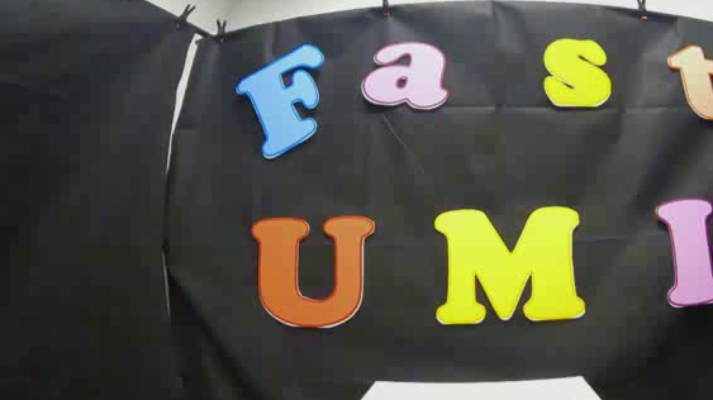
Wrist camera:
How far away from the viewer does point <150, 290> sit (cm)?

97.0

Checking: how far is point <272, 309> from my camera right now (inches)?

38.7

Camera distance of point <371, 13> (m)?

1.149

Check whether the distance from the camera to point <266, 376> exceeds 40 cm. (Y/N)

Y.

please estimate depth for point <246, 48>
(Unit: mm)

1214

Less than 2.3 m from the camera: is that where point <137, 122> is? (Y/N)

Y.

